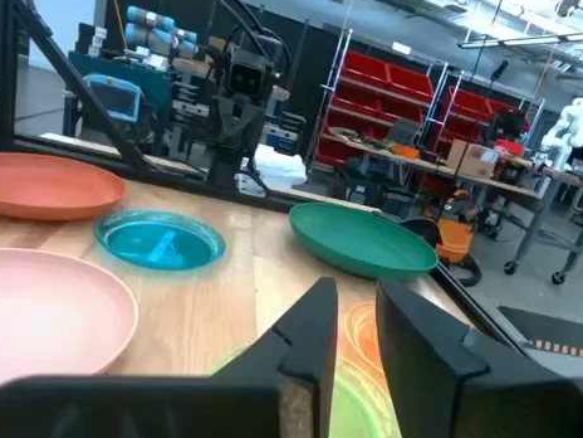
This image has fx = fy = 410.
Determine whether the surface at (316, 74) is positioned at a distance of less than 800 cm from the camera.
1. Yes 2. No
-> 1. Yes
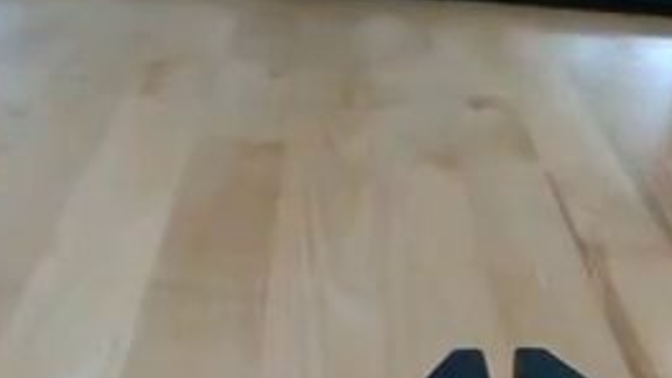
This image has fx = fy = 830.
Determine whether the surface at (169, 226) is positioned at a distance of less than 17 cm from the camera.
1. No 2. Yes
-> 1. No
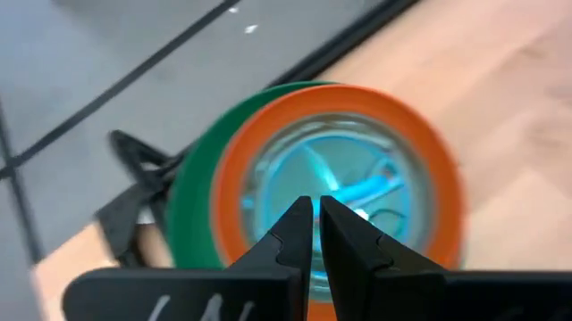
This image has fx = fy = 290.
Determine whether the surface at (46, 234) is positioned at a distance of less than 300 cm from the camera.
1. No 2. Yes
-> 2. Yes
